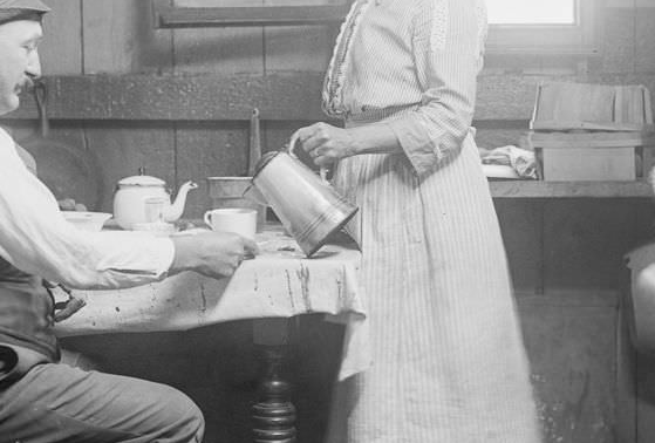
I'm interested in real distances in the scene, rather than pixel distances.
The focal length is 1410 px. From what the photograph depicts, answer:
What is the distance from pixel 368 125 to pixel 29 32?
3.04 ft

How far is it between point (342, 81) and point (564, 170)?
0.79 m

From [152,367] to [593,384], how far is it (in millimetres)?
1473

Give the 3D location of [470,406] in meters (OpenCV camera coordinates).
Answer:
(0.38, 0.49, 3.78)

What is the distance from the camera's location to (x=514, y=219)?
4.66 m

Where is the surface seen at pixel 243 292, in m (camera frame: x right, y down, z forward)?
(-0.21, 0.18, 3.54)

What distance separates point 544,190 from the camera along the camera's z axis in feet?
14.0

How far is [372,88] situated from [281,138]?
0.80 metres

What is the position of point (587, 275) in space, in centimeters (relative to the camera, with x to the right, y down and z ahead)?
(86, 18, 469)

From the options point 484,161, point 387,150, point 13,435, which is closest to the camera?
point 13,435

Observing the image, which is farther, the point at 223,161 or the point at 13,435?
the point at 223,161

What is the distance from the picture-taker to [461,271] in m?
3.77

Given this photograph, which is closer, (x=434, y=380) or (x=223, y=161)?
(x=434, y=380)

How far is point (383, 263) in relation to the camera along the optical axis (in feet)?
12.4

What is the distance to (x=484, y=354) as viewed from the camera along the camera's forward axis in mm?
3784

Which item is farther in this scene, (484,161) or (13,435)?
(484,161)

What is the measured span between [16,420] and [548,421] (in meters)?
2.18

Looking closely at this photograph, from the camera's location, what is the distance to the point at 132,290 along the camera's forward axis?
11.8 feet

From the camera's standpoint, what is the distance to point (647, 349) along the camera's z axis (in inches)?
177

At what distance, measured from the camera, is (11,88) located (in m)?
3.37

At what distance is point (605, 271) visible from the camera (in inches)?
184

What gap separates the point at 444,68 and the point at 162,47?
4.04 ft

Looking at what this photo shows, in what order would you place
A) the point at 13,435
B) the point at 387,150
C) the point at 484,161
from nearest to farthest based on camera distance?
the point at 13,435, the point at 387,150, the point at 484,161
